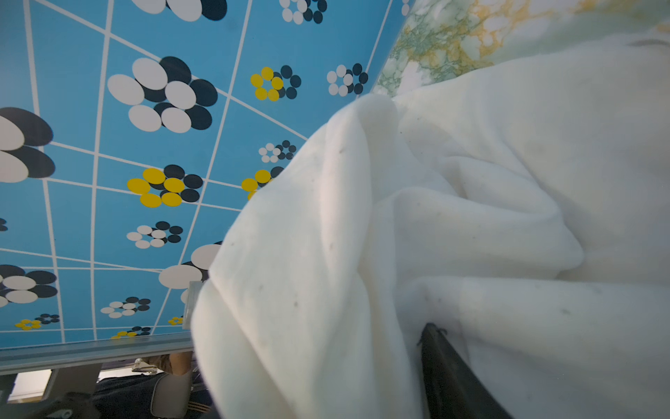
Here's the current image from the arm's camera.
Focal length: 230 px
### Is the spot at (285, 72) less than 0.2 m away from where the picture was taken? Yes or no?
No.

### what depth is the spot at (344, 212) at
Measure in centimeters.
Maybe 7.3 cm.

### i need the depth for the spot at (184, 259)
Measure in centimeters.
Roughly 48.3 cm from the viewpoint.

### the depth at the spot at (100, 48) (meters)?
It's roughly 0.274 m from the lens.

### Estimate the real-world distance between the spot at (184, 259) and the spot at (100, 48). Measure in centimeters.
Looks like 35.3 cm.

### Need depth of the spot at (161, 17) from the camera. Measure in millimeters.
278 mm from the camera.

